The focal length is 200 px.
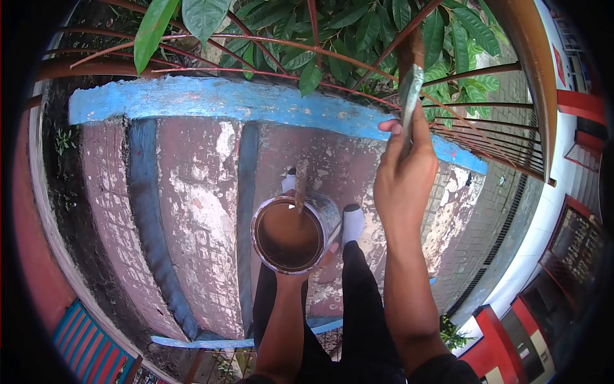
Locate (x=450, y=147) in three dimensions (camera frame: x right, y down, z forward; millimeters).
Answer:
(866, -277, 1010)

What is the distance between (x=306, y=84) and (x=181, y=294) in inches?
46.14

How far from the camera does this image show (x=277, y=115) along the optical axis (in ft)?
1.945

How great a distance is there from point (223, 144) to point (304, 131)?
31.8 centimetres

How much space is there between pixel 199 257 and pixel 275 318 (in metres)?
0.576

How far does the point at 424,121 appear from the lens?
0.635 ft

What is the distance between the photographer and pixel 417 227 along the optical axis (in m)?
0.204

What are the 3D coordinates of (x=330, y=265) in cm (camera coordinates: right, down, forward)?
(10.1, 45.2, 113.5)

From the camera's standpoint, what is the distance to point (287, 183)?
768 millimetres

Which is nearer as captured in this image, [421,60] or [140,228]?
[421,60]

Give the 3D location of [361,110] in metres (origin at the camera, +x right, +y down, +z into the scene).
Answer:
(0.181, -0.305, 0.694)

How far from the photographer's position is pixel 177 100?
17.31 inches

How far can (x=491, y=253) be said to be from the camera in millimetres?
2028

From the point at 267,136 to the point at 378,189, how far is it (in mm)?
622

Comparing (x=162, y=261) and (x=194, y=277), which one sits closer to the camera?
(x=162, y=261)

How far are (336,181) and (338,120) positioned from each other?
9.82 inches

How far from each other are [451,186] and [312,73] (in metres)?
1.484

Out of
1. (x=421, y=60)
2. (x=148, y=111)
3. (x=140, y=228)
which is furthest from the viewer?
(x=140, y=228)

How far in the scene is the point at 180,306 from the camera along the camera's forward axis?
0.766m

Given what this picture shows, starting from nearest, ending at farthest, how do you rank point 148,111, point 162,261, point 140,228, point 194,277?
point 148,111
point 140,228
point 162,261
point 194,277

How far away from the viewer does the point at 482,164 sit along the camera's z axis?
135.5 centimetres

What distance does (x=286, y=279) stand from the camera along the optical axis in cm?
32.0

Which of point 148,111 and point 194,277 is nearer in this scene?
point 148,111
